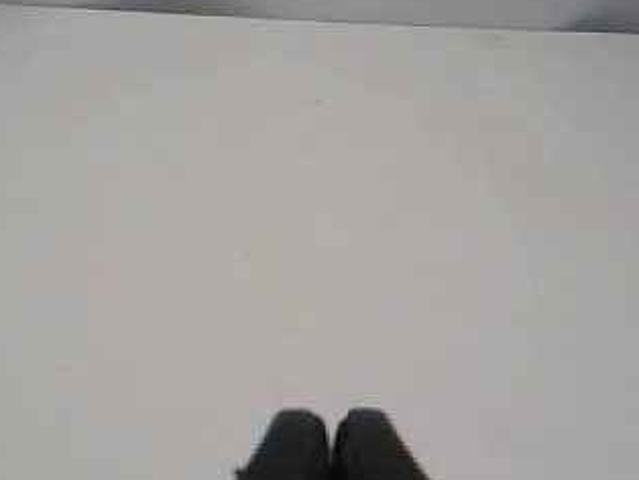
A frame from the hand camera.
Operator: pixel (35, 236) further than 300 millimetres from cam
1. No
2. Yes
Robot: 2
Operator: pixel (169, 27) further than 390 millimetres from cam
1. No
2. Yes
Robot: 2
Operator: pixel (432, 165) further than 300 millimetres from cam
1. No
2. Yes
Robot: 2
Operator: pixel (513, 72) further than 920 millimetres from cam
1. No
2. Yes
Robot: 1
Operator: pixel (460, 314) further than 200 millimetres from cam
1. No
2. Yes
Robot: 2
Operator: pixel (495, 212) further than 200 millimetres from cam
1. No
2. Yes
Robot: 2
